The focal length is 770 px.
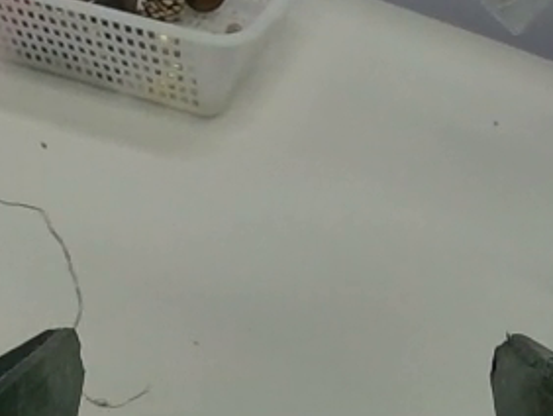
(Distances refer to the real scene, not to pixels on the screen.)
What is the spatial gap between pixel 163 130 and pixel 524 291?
331 mm

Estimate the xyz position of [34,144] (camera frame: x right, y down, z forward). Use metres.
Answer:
(-0.204, -0.053, 0.650)

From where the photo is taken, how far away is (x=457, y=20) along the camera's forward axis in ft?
3.018

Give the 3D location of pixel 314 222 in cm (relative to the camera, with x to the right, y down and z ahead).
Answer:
(3.0, 1.2, 60.8)

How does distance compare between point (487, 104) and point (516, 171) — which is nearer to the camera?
point (516, 171)

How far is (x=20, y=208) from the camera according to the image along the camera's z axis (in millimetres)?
591

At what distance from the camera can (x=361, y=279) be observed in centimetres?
56.5

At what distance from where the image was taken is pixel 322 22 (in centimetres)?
84.5

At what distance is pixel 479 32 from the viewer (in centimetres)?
91.4

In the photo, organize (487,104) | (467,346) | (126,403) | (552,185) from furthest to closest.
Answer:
(487,104) > (552,185) > (467,346) > (126,403)

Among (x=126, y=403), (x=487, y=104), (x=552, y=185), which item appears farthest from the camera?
(x=487, y=104)

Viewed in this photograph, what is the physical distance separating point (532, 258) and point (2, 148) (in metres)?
0.441

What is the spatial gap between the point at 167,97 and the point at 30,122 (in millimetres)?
121

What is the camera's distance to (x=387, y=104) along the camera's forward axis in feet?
2.422

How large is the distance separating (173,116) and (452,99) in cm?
27.2

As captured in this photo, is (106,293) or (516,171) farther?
(516,171)

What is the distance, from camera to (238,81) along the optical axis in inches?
27.07

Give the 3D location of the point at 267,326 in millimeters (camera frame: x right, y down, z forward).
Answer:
(-6, 82, 526)

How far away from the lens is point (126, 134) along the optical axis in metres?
0.670

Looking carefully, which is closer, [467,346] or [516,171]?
[467,346]

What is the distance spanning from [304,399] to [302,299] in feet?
0.278

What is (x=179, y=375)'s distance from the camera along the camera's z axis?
490 millimetres

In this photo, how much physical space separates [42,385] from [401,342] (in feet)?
1.392
